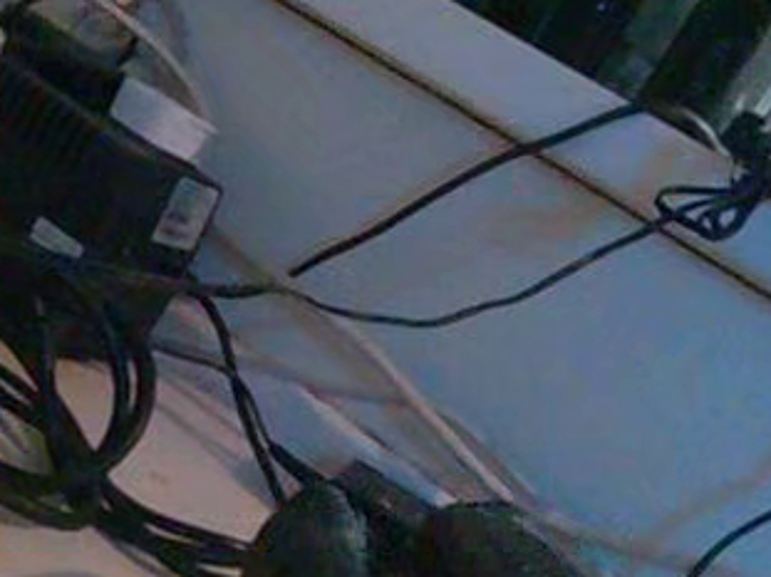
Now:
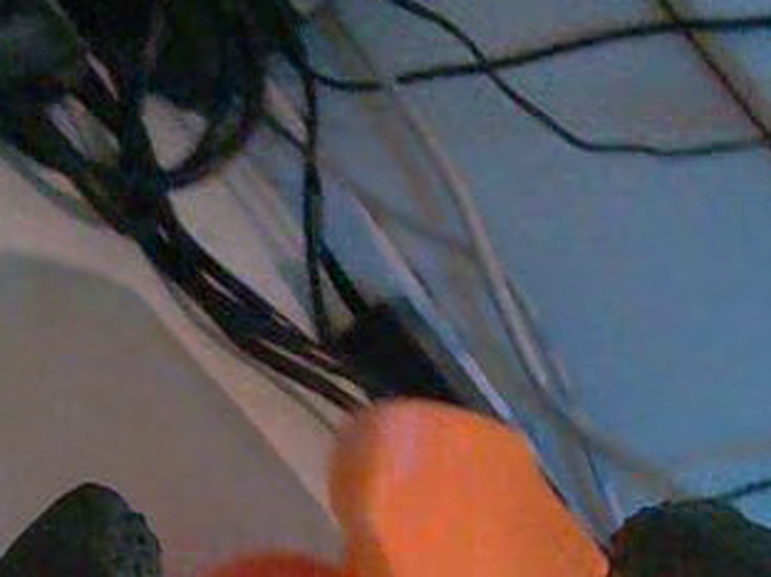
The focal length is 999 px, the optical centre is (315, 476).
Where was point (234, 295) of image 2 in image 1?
[180, 536]
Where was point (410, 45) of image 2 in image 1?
[292, 241]
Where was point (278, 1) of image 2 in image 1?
[161, 251]
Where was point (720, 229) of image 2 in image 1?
[620, 309]
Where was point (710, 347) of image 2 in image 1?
[652, 417]
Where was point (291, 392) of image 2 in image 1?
out of view
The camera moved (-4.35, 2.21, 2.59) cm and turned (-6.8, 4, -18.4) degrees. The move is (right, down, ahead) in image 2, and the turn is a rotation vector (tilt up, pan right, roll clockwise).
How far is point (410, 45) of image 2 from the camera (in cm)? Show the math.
In image 1: (292, 241)
Lens distortion: small
Corrected for the turn = (292, 241) rotated by (6.8, -4, 18.4) degrees = (319, 107)
Parallax in x = 319 − 410 = -91 px
Pixels from centre = 319 − 315 = 4 px
Depth = (focal length × move right − pixels from centre × move ahead) ÷ parallax = (999 × (-4.35) − 4 × 2.59) ÷ (-91) = (-4345.65 − 10.36) ÷ (-91) = -4356.01 ÷ (-91) = 47.9 cm
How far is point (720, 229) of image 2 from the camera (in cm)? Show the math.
In image 1: (620, 309)
Lens distortion: small
Corrected for the turn = (620, 309) rotated by (6.8, -4, 18.4) degrees = (608, 286)
Parallax in x = 608 − 720 = -112 px
Pixels from centre = 608 − 315 = 293 px
Depth = (focal length × move right − pixels from centre × move ahead) ÷ parallax = (999 × (-4.35) − 293 × 2.59) ÷ (-112) = (-4345.65 − 758.87) ÷ (-112) = -5104.52 ÷ (-112) = 45.6 cm
